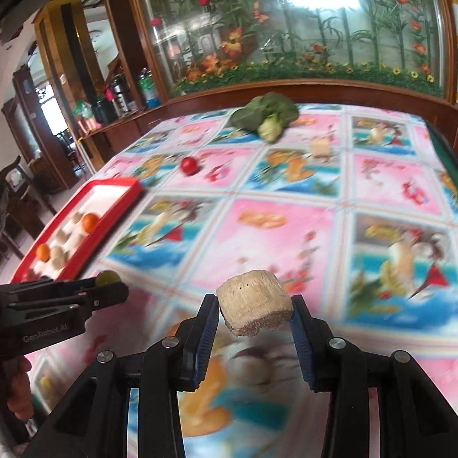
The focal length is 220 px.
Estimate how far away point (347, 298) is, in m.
0.16
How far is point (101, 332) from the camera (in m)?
0.18
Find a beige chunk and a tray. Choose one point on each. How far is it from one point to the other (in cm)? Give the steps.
Beige chunk: at (253, 302), depth: about 10.4 cm
Tray: at (108, 197), depth: about 36.1 cm
Offset in the image plane: about 29.9 cm
Depth offset = 36.1 - 10.4 = 25.7 cm
Straight-line distance = sqrt(offset in the image plane^2 + depth offset^2) = sqrt(29.9^2 + 25.7^2) = 39.4 cm
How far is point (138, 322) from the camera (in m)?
0.18
